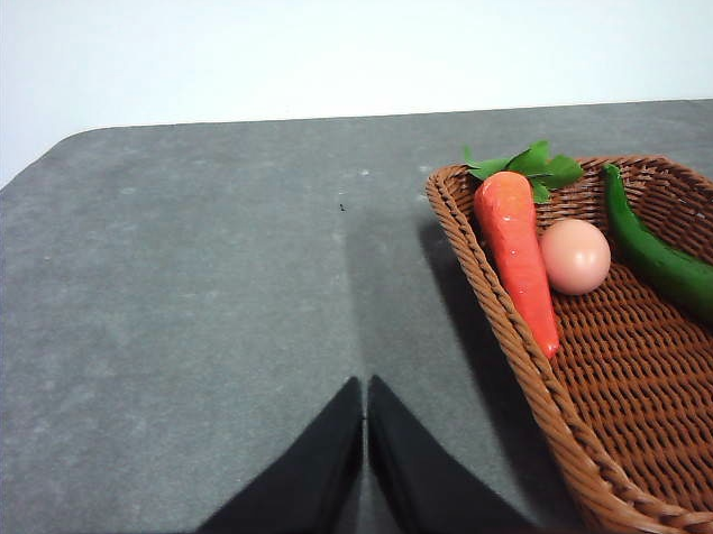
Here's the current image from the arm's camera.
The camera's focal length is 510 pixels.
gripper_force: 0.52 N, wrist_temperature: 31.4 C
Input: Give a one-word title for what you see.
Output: Groceries
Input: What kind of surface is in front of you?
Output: It is a dark grey, flat tabletop.
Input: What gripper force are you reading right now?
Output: 0.52 N
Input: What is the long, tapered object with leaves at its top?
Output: It looks like a toy carrot.
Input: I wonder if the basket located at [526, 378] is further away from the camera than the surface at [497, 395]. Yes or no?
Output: No.
